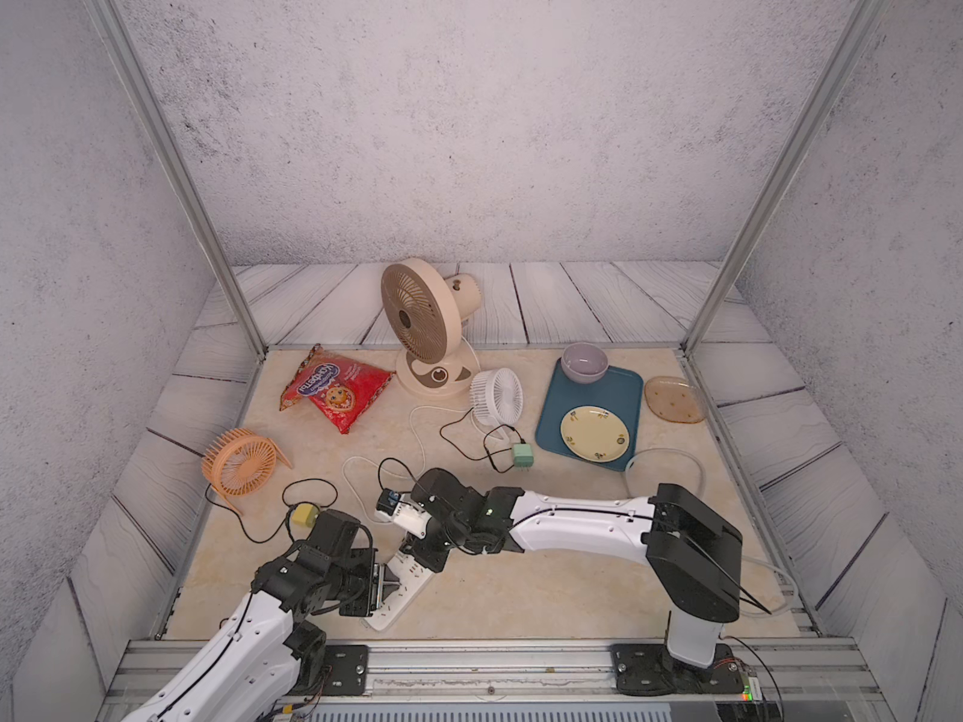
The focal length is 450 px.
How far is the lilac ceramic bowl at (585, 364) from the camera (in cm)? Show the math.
Opposite edges: (561, 364), (609, 364)
Actual size ≈ 11.4 cm
Size in pixels = 609 - 561 = 48 px
Depth = focal length × actual size / size in pixels = 450 × 11.4 / 48 = 106.9 cm
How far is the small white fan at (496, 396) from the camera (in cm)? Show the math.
Opposite edges: (479, 422), (514, 369)
Actual size ≈ 14.8 cm
Size in pixels = √((514 - 479)² + (422 - 369)²) = 64 px
Depth = focal length × actual size / size in pixels = 450 × 14.8 / 64 = 104.1 cm
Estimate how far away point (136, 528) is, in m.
0.783
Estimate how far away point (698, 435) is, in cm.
105.8
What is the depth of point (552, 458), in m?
1.005
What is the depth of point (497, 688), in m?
0.734
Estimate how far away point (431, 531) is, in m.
0.710
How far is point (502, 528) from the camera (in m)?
0.584
